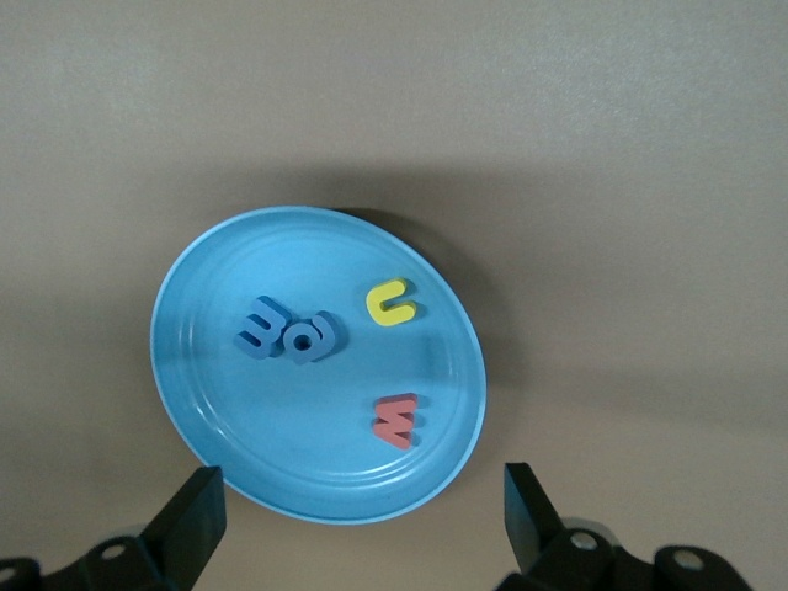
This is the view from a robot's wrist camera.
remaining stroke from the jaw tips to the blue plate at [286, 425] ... 140 mm
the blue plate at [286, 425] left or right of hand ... left
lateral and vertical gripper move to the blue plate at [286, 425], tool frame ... left by 59 mm, down by 39 mm
